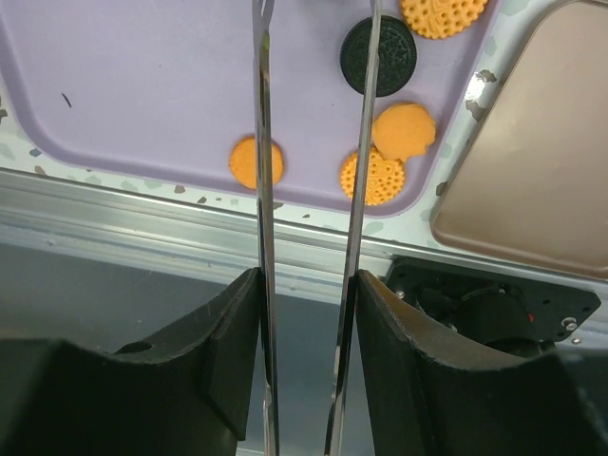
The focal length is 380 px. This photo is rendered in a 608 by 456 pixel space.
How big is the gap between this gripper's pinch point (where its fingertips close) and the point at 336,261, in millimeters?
203

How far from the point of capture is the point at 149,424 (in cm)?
5.4

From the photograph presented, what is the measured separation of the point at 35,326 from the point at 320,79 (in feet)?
1.497

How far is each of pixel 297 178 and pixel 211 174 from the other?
0.070 m

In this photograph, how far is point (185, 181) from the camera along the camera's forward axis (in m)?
0.301

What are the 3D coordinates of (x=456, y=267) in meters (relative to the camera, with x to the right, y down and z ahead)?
(0.133, 0.031, 0.343)

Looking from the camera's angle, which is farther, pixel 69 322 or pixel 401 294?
pixel 69 322

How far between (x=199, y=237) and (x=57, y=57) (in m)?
0.169

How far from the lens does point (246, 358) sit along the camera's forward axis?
0.373 ft

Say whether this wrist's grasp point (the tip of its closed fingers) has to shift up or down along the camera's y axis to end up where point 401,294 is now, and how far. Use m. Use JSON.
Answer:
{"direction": "down", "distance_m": 0.040}

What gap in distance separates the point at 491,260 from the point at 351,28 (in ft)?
0.761

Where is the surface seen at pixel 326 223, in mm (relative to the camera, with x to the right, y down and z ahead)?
(13, -9, 325)

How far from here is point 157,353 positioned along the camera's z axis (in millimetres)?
67

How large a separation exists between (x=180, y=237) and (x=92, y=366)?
1.057ft

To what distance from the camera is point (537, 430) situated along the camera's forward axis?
0.037 metres

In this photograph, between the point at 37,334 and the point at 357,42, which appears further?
the point at 37,334

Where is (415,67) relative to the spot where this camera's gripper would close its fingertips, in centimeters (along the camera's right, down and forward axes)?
(6.4, -11.8, 7.5)

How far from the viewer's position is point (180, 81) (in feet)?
0.831

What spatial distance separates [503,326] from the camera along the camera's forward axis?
313mm

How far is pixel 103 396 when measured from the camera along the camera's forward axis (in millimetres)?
42

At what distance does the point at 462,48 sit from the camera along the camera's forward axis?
0.226 metres

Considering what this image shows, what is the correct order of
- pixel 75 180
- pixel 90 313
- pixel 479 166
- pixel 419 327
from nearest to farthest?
pixel 419 327 → pixel 479 166 → pixel 75 180 → pixel 90 313

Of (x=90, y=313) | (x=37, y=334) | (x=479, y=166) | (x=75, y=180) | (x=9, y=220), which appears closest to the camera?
(x=479, y=166)

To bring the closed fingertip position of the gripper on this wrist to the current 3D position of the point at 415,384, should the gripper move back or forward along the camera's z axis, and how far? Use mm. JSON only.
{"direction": "back", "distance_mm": 83}

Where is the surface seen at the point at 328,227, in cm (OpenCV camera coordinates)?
(1.5, -0.6, 32.7)

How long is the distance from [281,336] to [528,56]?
1.126 feet
